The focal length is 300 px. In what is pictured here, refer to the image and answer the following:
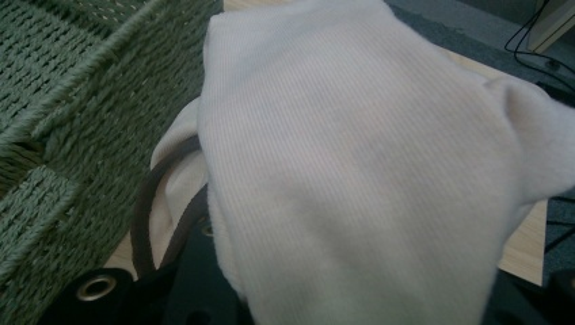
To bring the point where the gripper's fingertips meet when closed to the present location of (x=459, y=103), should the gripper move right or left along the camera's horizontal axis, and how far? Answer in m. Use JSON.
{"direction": "right", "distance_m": 0.025}

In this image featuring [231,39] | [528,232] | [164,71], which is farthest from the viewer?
[528,232]

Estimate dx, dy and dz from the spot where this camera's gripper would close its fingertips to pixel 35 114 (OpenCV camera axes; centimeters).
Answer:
(-11.1, -2.6, 0.7)

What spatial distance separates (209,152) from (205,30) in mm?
162

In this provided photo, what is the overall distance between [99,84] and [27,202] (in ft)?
0.47

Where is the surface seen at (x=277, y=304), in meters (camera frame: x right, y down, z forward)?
(-0.002, 0.029, 0.059)

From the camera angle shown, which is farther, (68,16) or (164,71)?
(68,16)

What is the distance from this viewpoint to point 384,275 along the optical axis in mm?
56

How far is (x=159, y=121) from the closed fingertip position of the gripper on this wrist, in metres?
0.13

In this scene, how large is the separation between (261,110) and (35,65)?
0.31 metres

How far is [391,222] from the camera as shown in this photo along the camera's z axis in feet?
0.18

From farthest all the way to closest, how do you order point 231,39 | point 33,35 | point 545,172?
point 33,35, point 231,39, point 545,172

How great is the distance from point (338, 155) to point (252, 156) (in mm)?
18

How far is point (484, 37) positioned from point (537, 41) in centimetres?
19.9

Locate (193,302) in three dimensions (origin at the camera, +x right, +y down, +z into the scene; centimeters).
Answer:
(-1.9, 2.9, 6.1)

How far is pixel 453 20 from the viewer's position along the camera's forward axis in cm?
124.7

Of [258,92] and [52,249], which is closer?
[258,92]

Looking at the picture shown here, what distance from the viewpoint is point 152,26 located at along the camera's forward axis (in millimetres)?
156

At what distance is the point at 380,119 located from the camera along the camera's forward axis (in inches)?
2.38

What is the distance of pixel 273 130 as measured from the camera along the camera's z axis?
6.4 cm

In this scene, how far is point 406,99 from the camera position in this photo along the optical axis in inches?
2.37

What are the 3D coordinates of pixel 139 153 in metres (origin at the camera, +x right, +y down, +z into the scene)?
(-0.095, -0.005, 0.189)

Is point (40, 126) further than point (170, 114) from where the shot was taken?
No

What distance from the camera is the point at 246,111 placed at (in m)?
0.07

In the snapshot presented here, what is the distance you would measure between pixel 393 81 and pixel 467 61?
0.33 metres

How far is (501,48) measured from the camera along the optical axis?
1.21m

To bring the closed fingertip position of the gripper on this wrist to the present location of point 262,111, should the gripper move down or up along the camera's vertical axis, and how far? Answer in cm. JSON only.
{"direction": "up", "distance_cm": 1.8}
